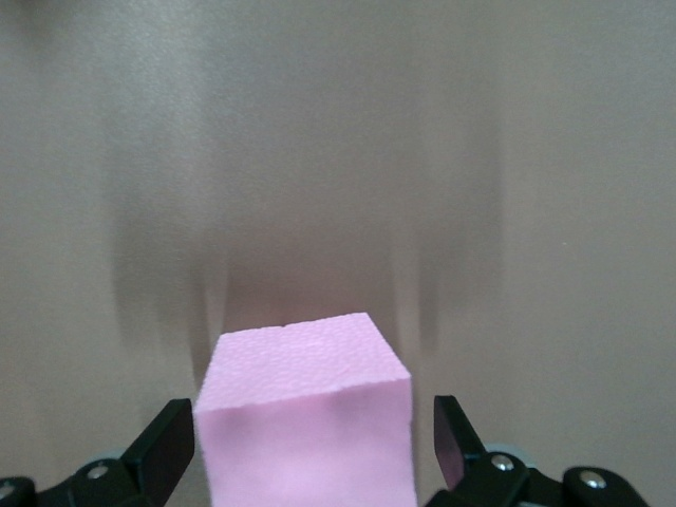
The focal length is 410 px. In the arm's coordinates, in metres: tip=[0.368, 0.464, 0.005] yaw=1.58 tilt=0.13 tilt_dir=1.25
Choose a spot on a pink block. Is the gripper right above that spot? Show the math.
Pink block: at (303, 406)
Going straight down, the gripper lands at: (313, 403)
Offset right in the image ~ -0.006 m
Offset up in the image ~ 0.026 m
Image right, in the arm's axes = (cos(yaw), sin(yaw)) = (cos(1.58), sin(1.58)) = (-0.009, 1.000)
Image up, in the arm's axes = (-sin(yaw), cos(yaw)) = (-1.000, -0.009)
Move = offset right * image right + offset up * image up = -0.006 * (-0.009, 1.000) + 0.026 * (-1.000, -0.009) = (-0.026, -0.006) m
Target = tip + move = (0.368, 0.464) + (-0.026, -0.006) = (0.342, 0.458) m
Distance to move = sqrt((-0.026)**2 + (-0.006)**2) = 0.027 m
Lined up (within 0.02 m)? 0.027 >= 0.02, so no
